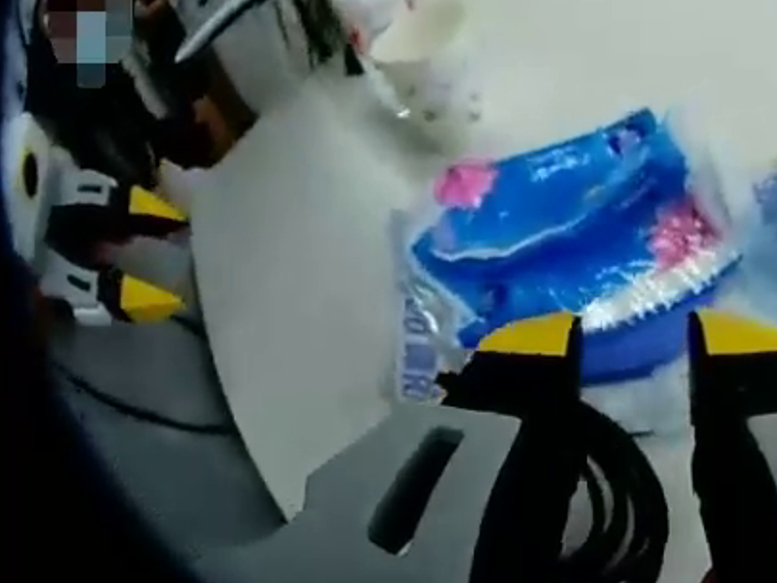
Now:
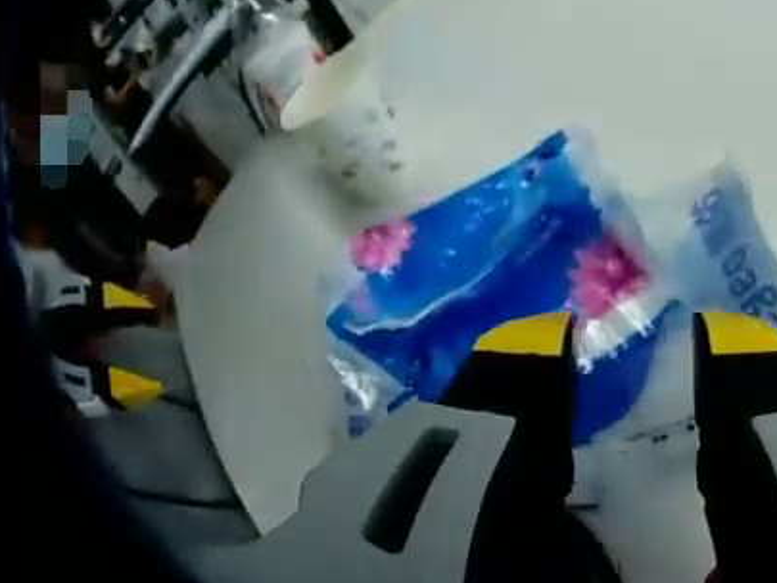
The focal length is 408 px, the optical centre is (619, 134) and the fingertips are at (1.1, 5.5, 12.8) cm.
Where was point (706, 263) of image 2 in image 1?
[763, 231]
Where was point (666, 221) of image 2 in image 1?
[735, 194]
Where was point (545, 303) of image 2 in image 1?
[626, 252]
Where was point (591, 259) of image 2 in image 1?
[670, 218]
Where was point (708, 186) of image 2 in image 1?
[769, 172]
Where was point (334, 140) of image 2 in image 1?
[429, 81]
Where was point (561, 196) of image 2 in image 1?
[661, 159]
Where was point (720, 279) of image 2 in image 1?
[774, 244]
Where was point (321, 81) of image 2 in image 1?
[414, 25]
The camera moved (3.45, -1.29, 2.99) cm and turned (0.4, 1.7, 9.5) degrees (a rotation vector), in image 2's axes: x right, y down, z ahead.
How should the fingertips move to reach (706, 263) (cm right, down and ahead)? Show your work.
In image 1: (763, 231)
Lens distortion: too large to triangulate
Depth ≈ 14.3 cm
Right of the camera ≈ 3.2 cm
Down from the camera ≈ 4.8 cm
Offset = (right, down, depth) − fingertips = (3.2, 4.8, 14.3) − (1.1, 5.5, 12.8) = (2.1, -0.7, 1.5) cm
Between the fingers? no
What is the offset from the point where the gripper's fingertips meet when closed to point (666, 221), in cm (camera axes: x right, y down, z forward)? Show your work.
In image 1: (735, 194)
Lens distortion: small
With the camera's turn undone = (735, 194) rotated by (-0.4, -1.7, -9.5) degrees = (731, 178)
Parallax in x = 731 − 666 = 65 px
Pixels from centre = 731 − 619 = 112 px
Depth = (focal length × move right − pixels from centre × move ahead) / parallax = (408 × 3.45 − 112 × 2.99) / 65 = (1407.6 − 334.88) / 65 = 1072.72 / 65 = 16.5 cm
Right of the camera = (x − centre x) × depth / focal length = (666 − 619) × 16.5 / 408 = 1.9 cm
Down from the camera = (y − centre y) × depth / focal length = (221 − 134) × 16.5 / 408 = 3.5 cm
Offset = (right, down, depth) − fingertips = (1.9, 3.5, 16.5) − (1.1, 5.5, 12.8) = (0.8, -2.0, 3.7) cm
Between the fingers? no
